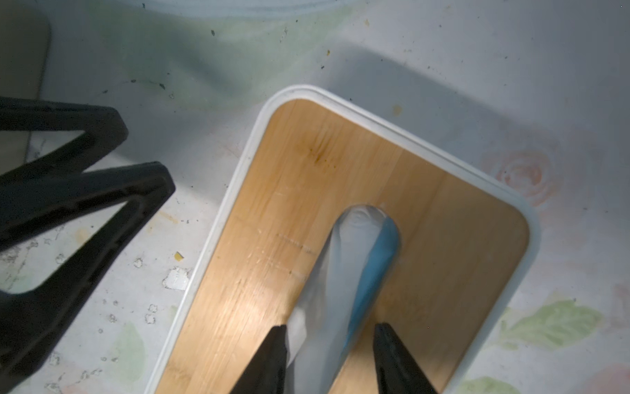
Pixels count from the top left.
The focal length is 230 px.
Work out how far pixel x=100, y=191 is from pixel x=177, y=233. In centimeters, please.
about 9.7 cm
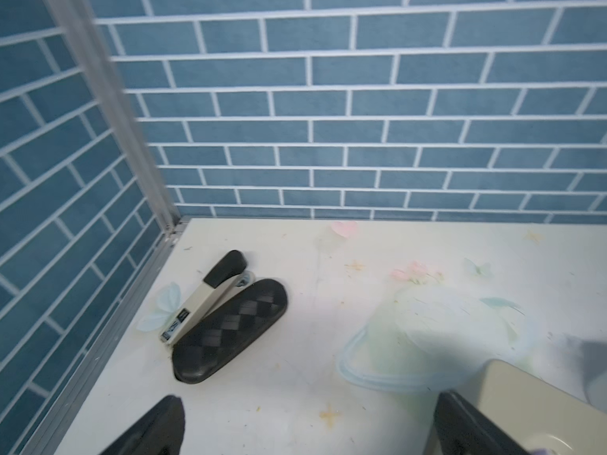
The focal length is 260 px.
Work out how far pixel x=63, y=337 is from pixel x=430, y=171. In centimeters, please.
about 62.5 cm
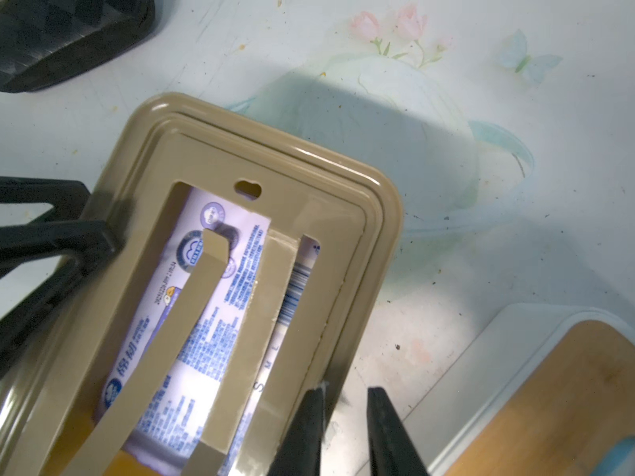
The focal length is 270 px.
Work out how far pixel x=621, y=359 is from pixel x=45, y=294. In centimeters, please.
about 25.2 cm
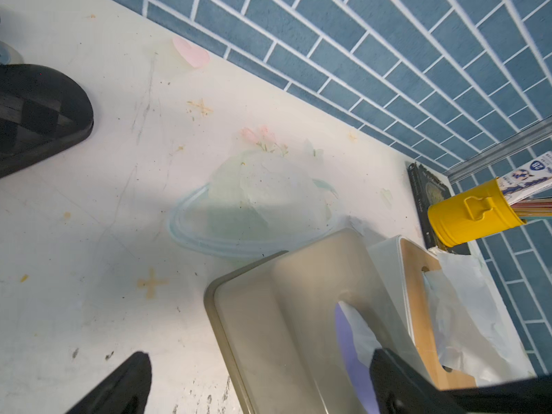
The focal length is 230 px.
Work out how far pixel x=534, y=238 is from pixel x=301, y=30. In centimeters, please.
about 73.9 cm
